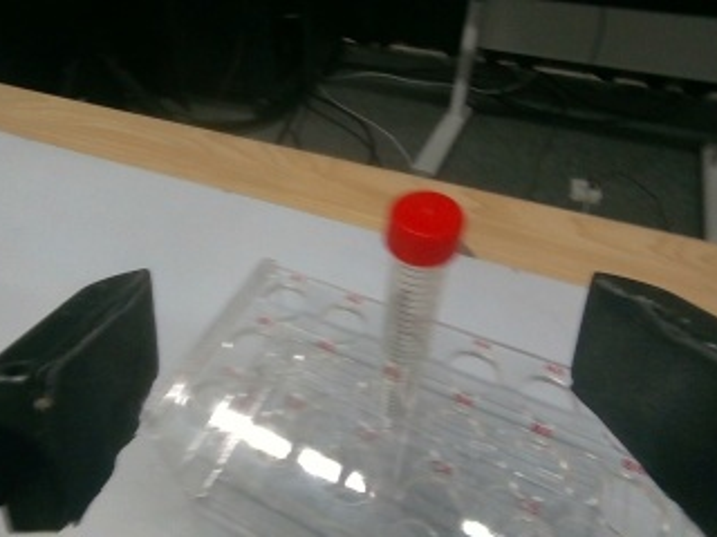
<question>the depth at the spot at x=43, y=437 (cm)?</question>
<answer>5.8</answer>
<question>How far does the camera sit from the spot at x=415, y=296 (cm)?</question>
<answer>14.4</answer>
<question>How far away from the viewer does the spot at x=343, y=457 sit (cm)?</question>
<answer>14.3</answer>
